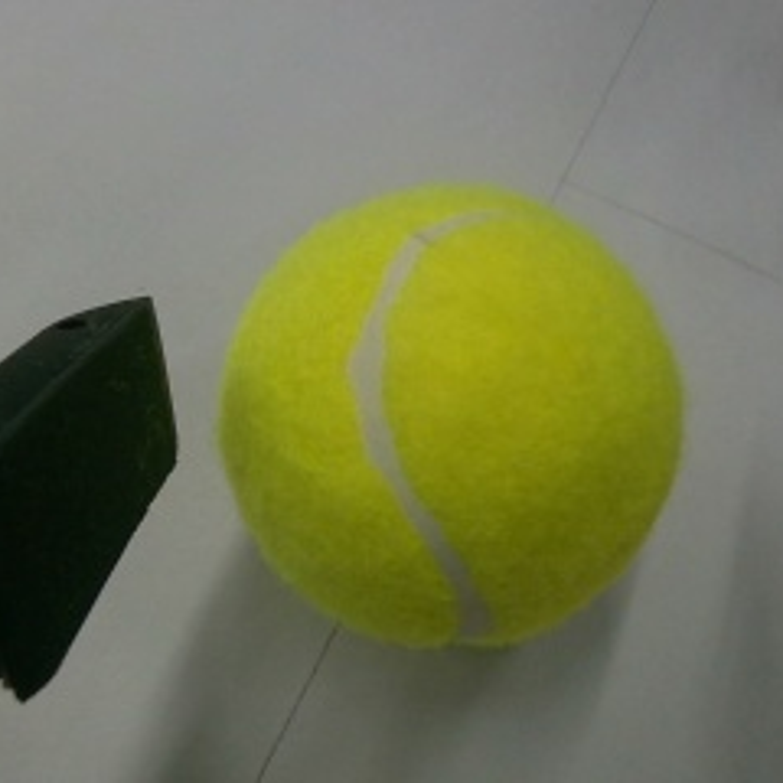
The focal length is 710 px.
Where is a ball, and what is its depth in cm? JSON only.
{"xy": [455, 412], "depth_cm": 7.5}
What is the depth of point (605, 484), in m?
0.08
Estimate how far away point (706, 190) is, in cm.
17.2
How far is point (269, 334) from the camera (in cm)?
8.4
